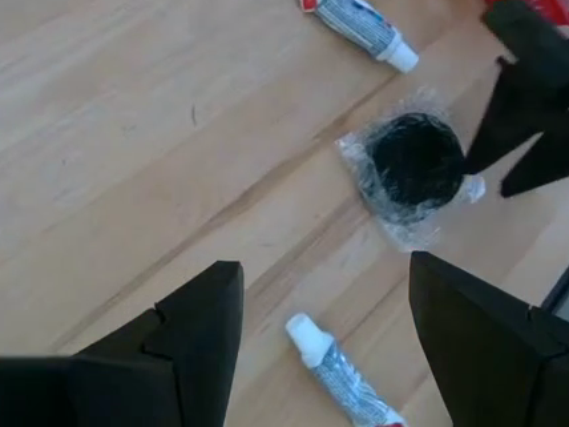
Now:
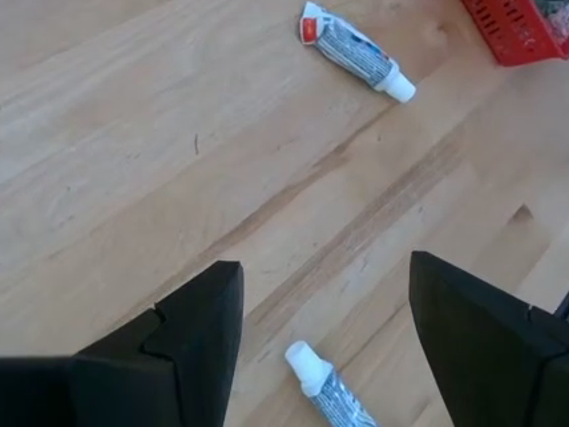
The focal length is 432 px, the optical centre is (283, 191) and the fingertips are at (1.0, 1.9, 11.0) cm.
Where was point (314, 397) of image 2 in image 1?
[315, 369]
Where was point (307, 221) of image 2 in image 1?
[307, 194]
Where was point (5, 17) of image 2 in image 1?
out of view
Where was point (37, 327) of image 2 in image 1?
[35, 302]
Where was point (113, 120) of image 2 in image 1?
[108, 90]
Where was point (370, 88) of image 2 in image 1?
[371, 58]
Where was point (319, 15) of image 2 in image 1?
out of view
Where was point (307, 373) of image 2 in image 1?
[308, 344]
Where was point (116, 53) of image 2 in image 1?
[110, 21]
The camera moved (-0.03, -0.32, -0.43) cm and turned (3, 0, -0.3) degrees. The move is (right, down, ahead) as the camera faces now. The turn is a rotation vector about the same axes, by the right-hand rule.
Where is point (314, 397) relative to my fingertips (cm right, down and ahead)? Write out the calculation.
Same point in image 1: (315, 369)
Lens distortion: small
Without the rotation = (315, 369) rotated by (-3, 0, 0.3) degrees = (315, 396)
Disparity in x = 315 - 314 = 1 px, too small to triangulate
Estimated depth ≈ 25.3 cm
Right of the camera = (x - centre x) * depth / focal length = (314 - 283) * 25.3 / 432 = 1.8 cm
Down from the camera = (y - centre y) * depth / focal length = (397 - 191) * 25.3 / 432 = 12.1 cm
Offset = (right, down, depth) - fingertips = (1.8, 12.1, 25.3) - (1.0, 1.9, 11.0) = (0.8, 10.2, 14.3) cm
Between the fingers? no
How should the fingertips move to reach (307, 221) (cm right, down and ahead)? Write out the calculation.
Same point in image 1: (307, 194)
Lens distortion: small
Without the rotation = (307, 194) rotated by (-3, 0, 0.3) degrees = (307, 217)
Disparity in y = 217 - 221 = -4 px, too small to triangulate
Estimated depth ≈ 29.0 cm
Right of the camera = (x - centre x) * depth / focal length = (307 - 283) * 29.0 / 432 = 1.6 cm
Down from the camera = (y - centre y) * depth / focal length = (221 - 191) * 29.0 / 432 = 2.0 cm
Offset = (right, down, depth) - fingertips = (1.6, 2.0, 29.0) - (1.0, 1.9, 11.0) = (0.6, 0.1, 18.0) cm
Between the fingers? no
